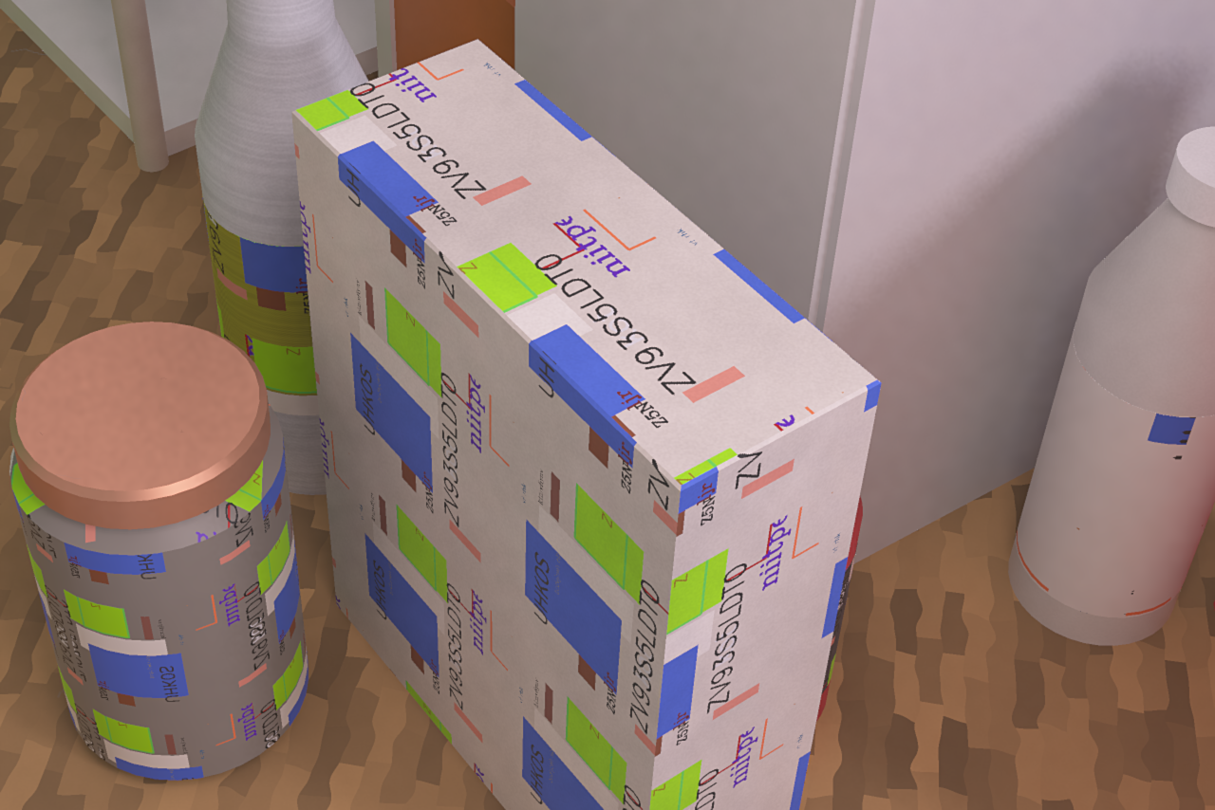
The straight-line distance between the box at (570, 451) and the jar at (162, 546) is 132mm.
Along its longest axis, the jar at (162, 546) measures 143mm.
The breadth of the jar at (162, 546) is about 73mm.
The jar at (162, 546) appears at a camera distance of 531mm.
